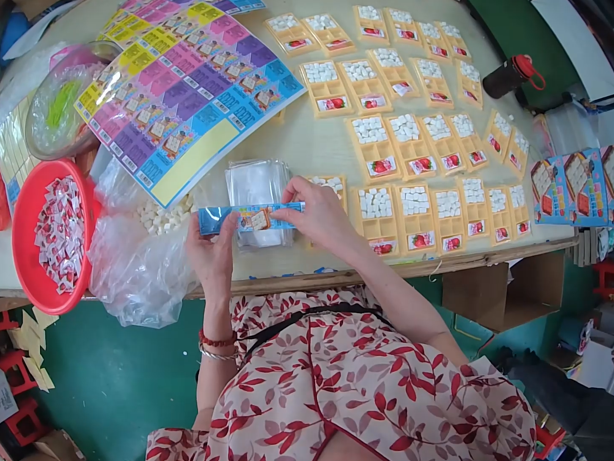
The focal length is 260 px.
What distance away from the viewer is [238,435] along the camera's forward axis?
164 mm

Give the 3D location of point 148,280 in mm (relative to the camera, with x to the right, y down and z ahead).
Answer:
(-250, 75, 350)

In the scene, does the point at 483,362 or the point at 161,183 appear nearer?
the point at 483,362

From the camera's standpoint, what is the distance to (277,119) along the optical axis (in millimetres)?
460

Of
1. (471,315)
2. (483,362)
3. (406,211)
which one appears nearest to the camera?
(483,362)

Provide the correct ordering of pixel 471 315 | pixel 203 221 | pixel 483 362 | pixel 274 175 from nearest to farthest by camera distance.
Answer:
1. pixel 483 362
2. pixel 203 221
3. pixel 274 175
4. pixel 471 315

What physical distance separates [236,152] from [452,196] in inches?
16.92

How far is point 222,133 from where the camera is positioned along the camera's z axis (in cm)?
38.1

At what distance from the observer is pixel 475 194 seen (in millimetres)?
479

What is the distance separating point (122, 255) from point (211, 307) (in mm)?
189

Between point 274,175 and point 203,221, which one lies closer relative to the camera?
point 203,221

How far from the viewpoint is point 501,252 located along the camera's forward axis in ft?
1.586

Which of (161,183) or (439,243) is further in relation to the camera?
(439,243)

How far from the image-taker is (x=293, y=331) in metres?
0.348

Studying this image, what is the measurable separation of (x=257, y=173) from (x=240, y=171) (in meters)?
0.026

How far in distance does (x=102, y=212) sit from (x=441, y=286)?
4.305 ft

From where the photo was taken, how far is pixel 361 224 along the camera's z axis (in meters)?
0.464

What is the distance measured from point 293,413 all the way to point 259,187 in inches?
11.75

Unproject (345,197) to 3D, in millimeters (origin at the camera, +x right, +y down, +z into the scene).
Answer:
(70, -60, 464)

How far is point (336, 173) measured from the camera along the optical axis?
18.47 inches

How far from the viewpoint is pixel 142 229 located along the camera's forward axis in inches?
15.73

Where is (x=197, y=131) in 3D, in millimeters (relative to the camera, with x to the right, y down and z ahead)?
(-169, -160, 364)

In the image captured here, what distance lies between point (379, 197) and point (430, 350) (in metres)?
0.292
